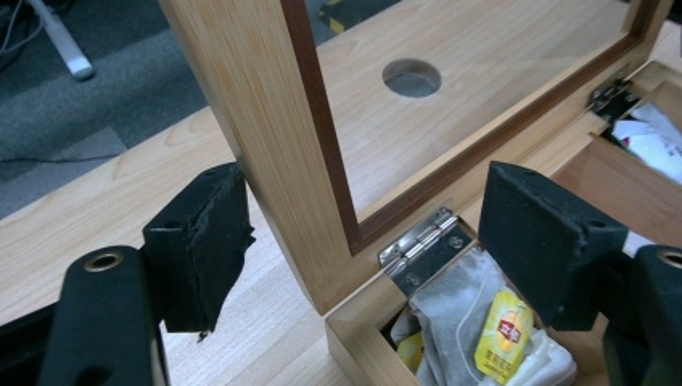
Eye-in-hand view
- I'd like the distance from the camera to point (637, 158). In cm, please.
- 15.5 centimetres
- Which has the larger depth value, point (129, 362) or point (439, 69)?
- Point (439, 69)
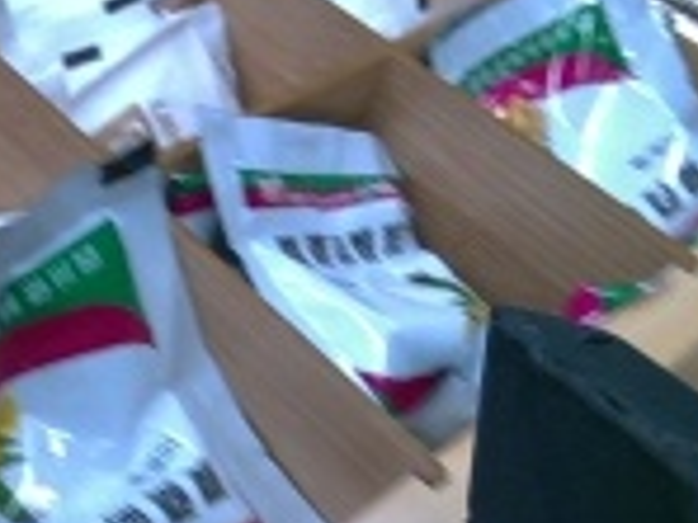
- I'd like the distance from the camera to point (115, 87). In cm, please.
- 20.8 centimetres
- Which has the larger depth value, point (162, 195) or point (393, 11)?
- Point (393, 11)
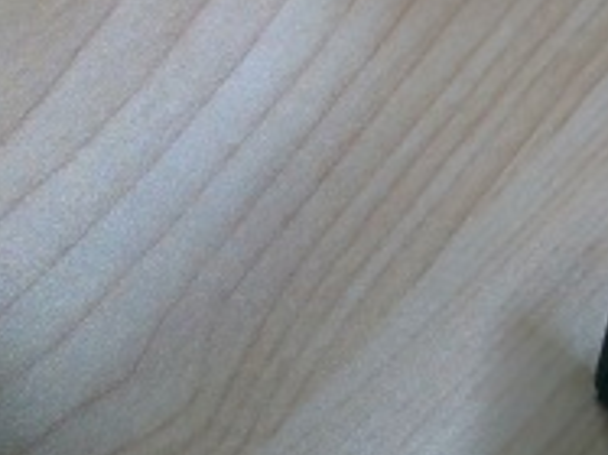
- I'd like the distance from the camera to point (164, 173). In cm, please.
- 10.6 centimetres
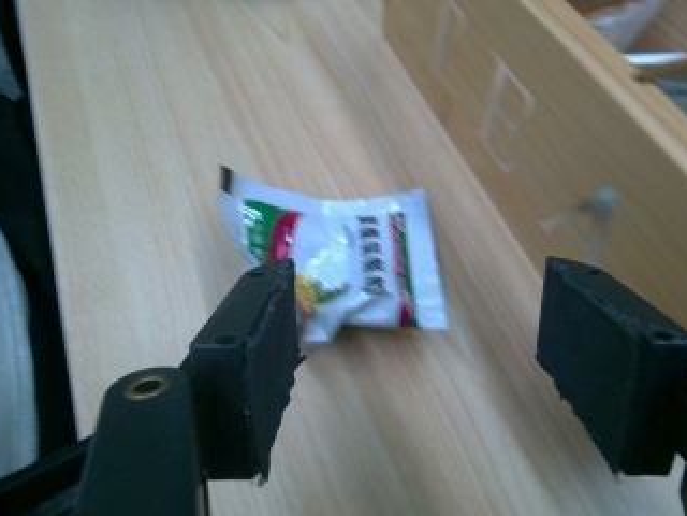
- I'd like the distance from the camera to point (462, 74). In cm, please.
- 18.0 centimetres
